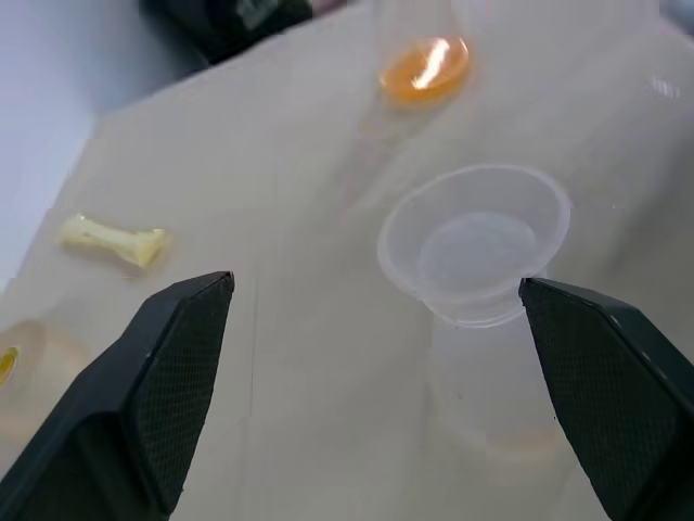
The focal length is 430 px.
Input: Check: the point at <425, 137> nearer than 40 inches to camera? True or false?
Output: true
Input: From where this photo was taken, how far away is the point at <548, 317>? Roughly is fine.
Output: 4 inches
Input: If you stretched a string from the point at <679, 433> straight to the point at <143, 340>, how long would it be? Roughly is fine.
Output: 3 inches
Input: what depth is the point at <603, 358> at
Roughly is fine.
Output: 3 inches
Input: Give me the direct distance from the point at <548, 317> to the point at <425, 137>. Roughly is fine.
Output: 14 inches
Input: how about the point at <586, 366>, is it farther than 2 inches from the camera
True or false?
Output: true
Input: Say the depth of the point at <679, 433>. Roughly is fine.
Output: 2 inches
